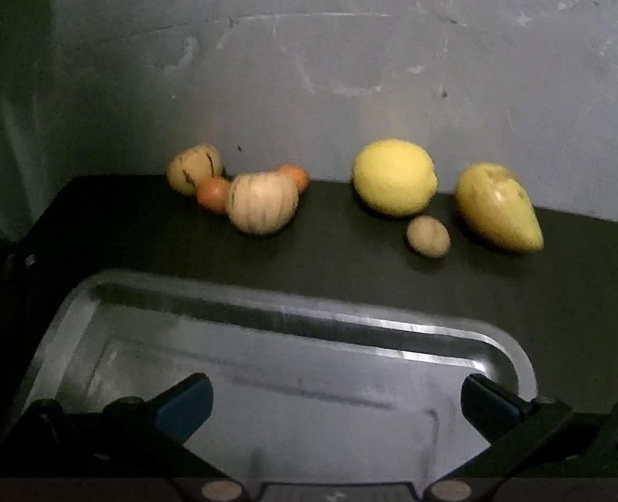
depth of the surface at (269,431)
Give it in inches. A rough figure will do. Around 7 in
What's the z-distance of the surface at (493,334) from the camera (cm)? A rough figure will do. Around 19 cm
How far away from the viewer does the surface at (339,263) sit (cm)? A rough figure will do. Around 24 cm
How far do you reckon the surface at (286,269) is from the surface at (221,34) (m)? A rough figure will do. Around 0.18 m
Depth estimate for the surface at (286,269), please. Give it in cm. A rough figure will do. Around 24 cm
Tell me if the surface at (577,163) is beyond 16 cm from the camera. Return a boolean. True
